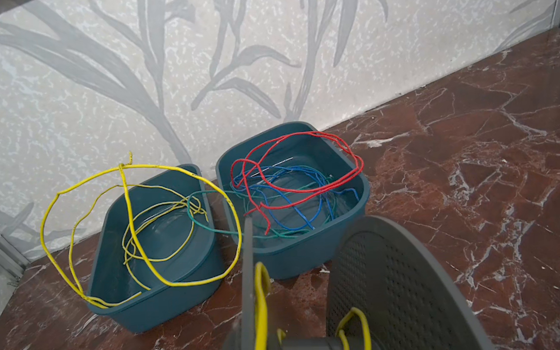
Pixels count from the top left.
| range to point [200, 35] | 48.1 centimeters. |
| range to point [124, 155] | 52.9 centimeters. |
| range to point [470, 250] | 31.4 centimeters. |
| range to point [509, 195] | 35.3 centimeters. |
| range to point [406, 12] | 57.0 centimeters. |
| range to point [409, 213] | 37.1 centimeters. |
